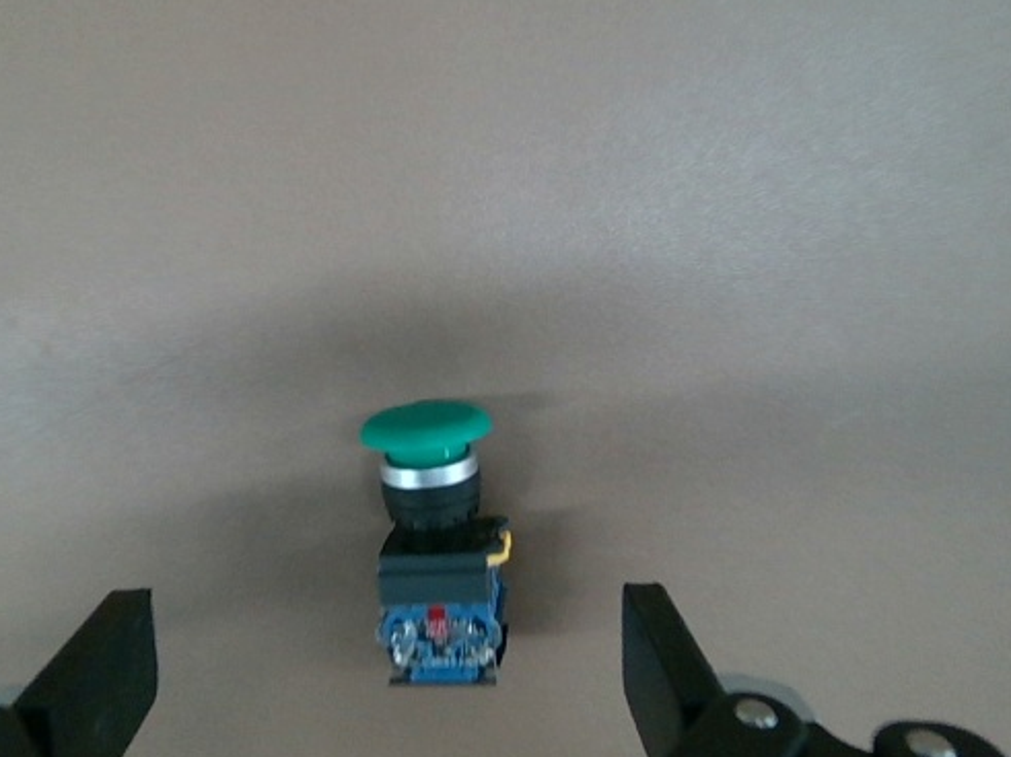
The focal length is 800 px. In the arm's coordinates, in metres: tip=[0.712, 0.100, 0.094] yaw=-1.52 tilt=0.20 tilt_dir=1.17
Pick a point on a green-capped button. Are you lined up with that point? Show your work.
Green-capped button: pixel (425, 433)
Going straight down, the gripper lands at: (446, 505)
Gap right in the picture ≈ -0.006 m
Gap up in the picture ≈ 0.022 m
Picture right, in the arm's axes = (cos(yaw), sin(yaw)) = (cos(-1.52), sin(-1.52)) = (0.051, -0.999)
Picture up, in the arm's axes = (-sin(yaw), cos(yaw)) = (0.999, 0.051)
Move = gap right * picture right + gap up * picture up = -0.006 * (0.051, -0.999) + 0.022 * (0.999, 0.051) = (0.022, 0.007) m
Goal = tip + move = (0.712, 0.100) + (0.022, 0.007) = (0.734, 0.107) m
Length of the move = sqrt(0.022^2 + 0.007^2) = 0.023 m
Lined up (within 0.02 m)? 0.023 >= 0.02, so no
